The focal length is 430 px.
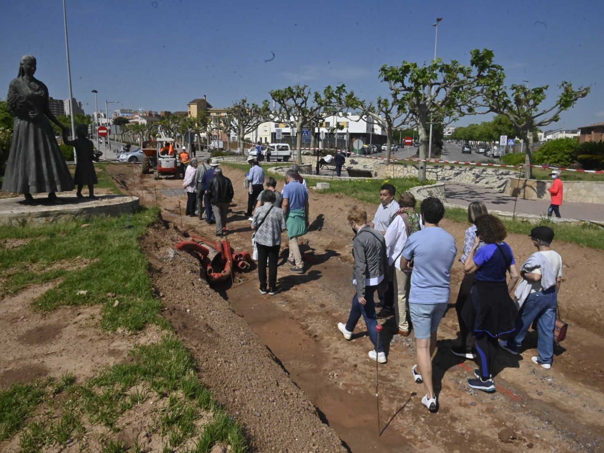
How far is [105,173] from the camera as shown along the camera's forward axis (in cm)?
2224

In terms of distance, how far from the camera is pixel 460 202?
15.3 metres

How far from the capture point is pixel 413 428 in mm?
3944

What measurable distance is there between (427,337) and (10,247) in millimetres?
6098

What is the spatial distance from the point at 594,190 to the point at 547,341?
14414 mm

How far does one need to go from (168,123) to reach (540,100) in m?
58.6

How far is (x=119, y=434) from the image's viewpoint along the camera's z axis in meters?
2.95

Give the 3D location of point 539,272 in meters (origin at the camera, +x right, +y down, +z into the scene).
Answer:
(2.58, 0.50, 4.54)

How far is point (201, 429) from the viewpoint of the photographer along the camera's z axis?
298cm

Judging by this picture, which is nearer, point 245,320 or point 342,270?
point 245,320

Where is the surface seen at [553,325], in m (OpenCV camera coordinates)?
(2.88, 1.13, 4.78)

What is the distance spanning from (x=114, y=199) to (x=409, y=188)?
9.20 m

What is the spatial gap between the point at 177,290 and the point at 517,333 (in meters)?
4.37

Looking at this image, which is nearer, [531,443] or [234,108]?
[531,443]

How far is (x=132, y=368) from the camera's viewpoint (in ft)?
11.9

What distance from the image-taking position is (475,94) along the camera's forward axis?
18.1 meters

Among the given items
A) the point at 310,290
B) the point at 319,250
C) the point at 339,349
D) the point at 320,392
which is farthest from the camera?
the point at 319,250

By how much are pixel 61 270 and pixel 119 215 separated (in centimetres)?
323

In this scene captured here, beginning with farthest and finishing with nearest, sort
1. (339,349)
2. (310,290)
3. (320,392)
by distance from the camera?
1. (310,290)
2. (339,349)
3. (320,392)

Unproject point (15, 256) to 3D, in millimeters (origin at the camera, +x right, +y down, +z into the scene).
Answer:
(-4016, 420, 6146)

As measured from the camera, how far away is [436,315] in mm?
4066

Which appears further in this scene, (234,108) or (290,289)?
(234,108)

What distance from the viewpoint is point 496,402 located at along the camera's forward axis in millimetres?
4300
